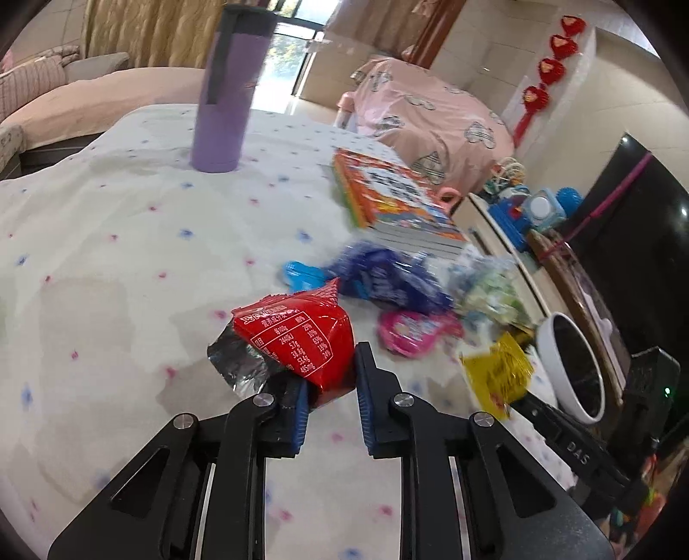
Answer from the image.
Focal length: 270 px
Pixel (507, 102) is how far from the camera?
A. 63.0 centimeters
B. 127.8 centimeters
B. 127.8 centimeters
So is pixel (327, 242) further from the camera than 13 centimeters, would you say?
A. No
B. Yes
B. Yes
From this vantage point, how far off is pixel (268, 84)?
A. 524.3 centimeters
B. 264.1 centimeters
B. 264.1 centimeters
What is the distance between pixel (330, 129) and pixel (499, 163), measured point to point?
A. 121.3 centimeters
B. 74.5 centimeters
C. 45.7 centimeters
A. 121.3 centimeters
